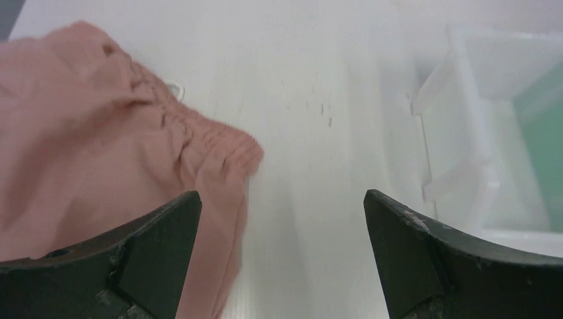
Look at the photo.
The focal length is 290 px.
Question: What depth does the camera see pixel (130, 256) at?
Answer: Roughly 8 centimetres

Question: What margin of depth does pixel (156, 44) have over pixel (197, 304)?
Answer: Roughly 13 centimetres

Question: Would you say pixel (21, 154) is behind pixel (538, 46), depth-wise, from the camera's view? Answer yes or no.
Answer: No

Question: From where the camera stands, is pixel (496, 239) or pixel (160, 209) closer?
Answer: Pixel (160, 209)

